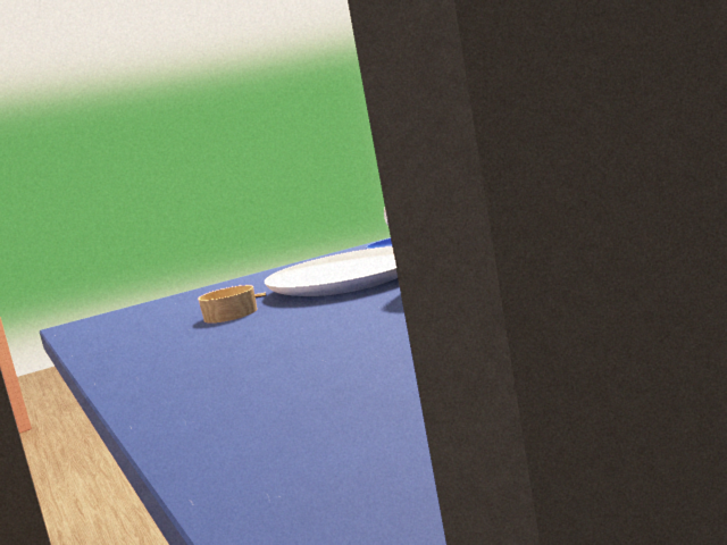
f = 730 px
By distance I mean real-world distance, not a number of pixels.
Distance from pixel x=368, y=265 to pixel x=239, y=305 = 229 millimeters
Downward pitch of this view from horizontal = 10 degrees
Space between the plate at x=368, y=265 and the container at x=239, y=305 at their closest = 23 millimeters
